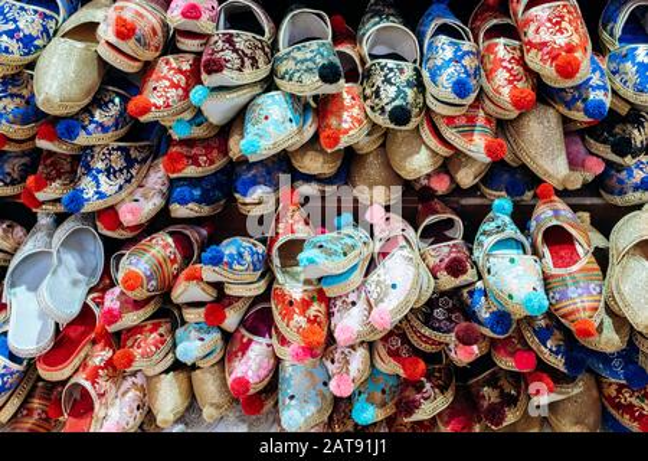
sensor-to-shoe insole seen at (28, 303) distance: 1.47m
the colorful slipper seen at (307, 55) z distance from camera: 1.31m
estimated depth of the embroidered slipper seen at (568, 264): 1.34m
